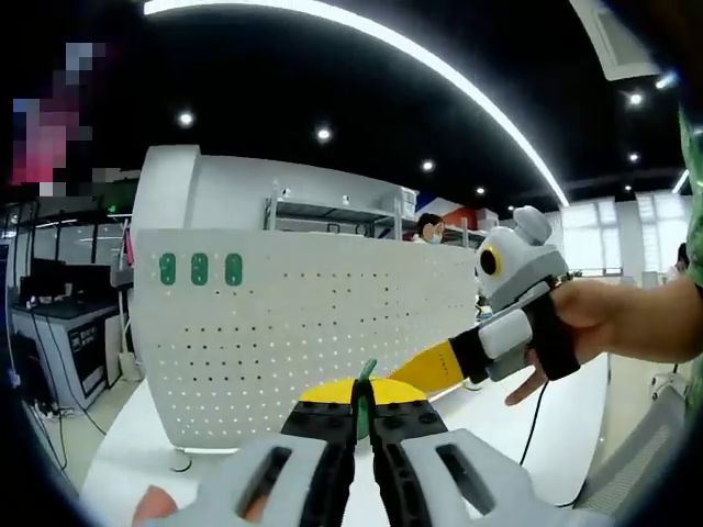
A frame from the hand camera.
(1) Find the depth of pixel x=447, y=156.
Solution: Close to 306 cm.
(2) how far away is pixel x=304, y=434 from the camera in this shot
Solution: Close to 6 cm.
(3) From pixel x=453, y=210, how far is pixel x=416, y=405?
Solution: Looks like 483 cm.
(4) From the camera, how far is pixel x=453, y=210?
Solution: 434 cm, roughly.
